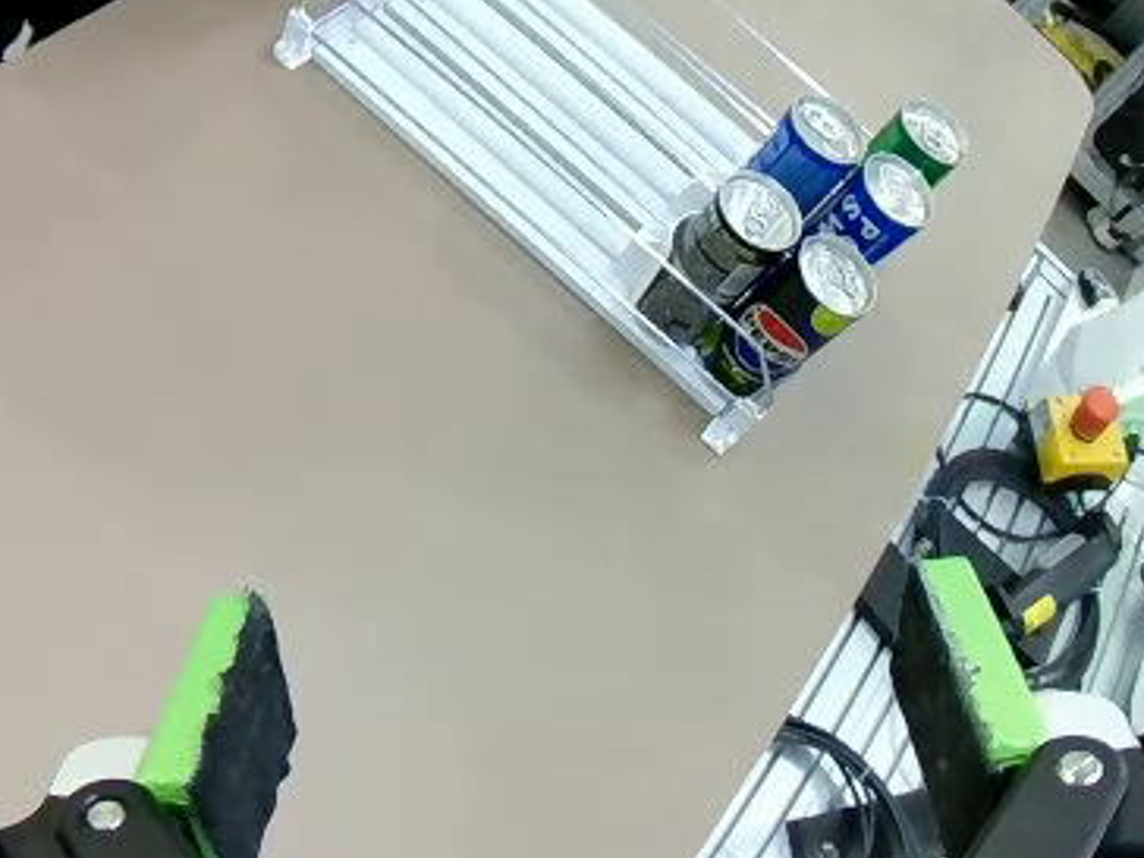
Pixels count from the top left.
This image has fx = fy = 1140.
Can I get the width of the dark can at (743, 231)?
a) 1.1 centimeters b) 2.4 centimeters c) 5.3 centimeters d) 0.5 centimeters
c
